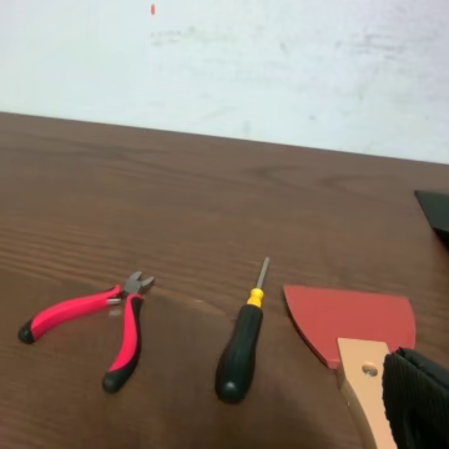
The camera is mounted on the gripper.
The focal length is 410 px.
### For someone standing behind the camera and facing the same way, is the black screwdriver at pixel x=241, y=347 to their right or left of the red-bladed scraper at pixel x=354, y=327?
left

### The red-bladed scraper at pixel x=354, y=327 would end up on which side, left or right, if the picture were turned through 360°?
right

